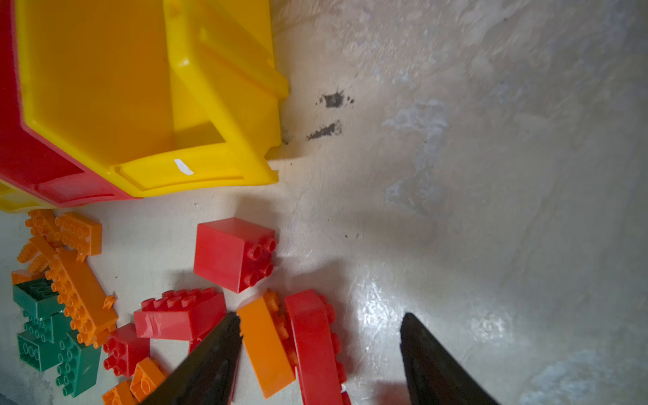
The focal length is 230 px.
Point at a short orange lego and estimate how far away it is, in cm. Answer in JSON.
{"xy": [79, 234], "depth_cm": 24.4}
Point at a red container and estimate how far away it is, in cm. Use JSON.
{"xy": [75, 184], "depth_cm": 18.3}
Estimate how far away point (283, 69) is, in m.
0.152
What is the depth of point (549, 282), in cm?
10.5
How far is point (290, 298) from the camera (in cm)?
14.3
